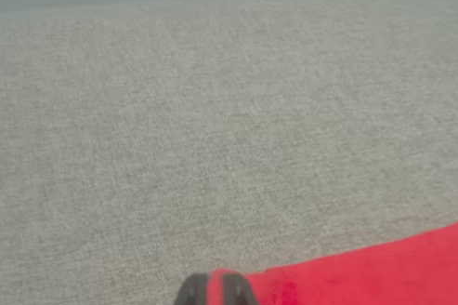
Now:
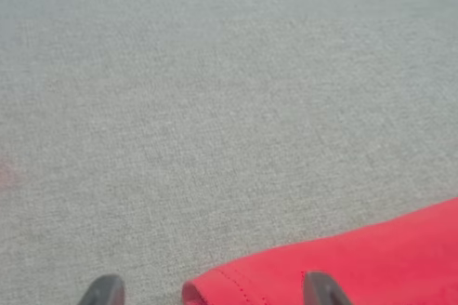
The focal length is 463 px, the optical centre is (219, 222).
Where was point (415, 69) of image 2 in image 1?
out of view
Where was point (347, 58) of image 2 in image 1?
[433, 164]
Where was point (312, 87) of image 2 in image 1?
[389, 230]
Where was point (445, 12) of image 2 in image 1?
out of view
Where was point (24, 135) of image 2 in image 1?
out of view
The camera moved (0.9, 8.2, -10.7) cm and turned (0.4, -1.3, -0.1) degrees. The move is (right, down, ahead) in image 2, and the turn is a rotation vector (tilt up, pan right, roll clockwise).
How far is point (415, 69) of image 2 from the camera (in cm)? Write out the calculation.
Match in image 1: out of view, so can't triangulate
Depth by eye ≈ 28.9 cm
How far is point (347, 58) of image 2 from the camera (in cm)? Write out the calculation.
Match in image 1: (433, 164)
Lens distortion: small
Corrected for the turn = (433, 164) rotated by (-0.4, 1.3, 0.1) degrees = (446, 167)
Disparity in y = 167 − 58 = 109 px
Pixels from centre = 167 − 222 = -55 px
Depth = (focal length × move down − pixels from centre × move ahead) / disparity = (463 × 8.2 − (-55) × (-10.7)) / 109 = (3796.6 − 588.5) / 109 = 3208.1 / 109 = 29.4 cm
